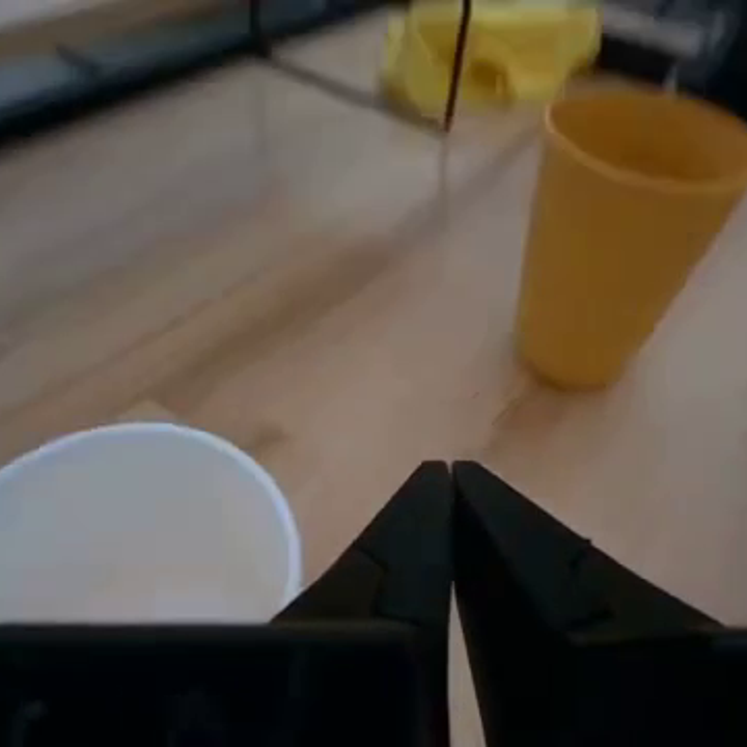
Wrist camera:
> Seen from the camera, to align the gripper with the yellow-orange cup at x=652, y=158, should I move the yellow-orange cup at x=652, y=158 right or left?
left
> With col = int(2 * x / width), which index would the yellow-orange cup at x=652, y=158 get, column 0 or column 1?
column 1
